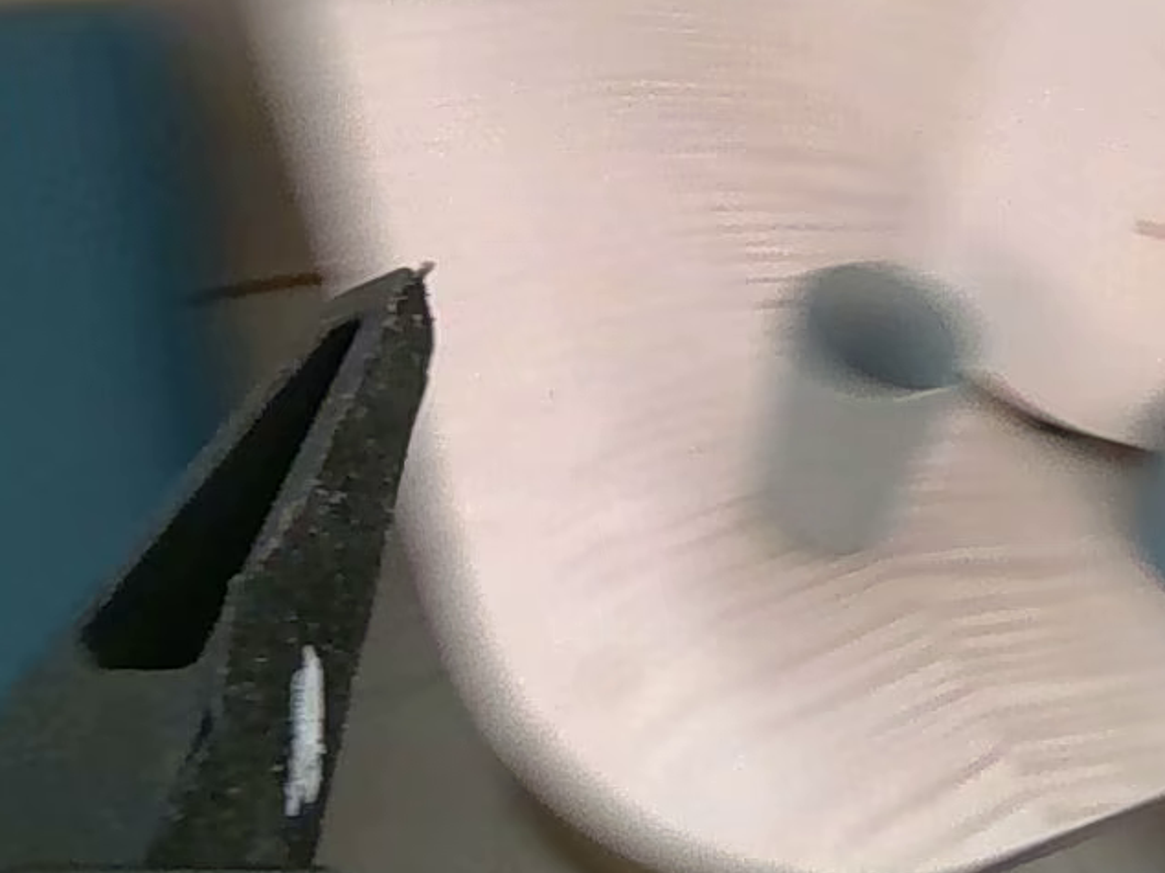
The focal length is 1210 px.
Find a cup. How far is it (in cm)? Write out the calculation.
Position in the image: (875, 346)
Edges: (775, 395), (939, 421)
Apparent span = √((939 - 775)² + (421 - 395)²) = 166 px
Physical span ≈ 6.3 cm
Distance = focal length × physical span / apparent span = 1210 × 6.3 / 166 = 45.9 cm
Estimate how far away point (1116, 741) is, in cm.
49.2
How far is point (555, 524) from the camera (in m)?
0.520
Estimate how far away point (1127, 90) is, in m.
0.490
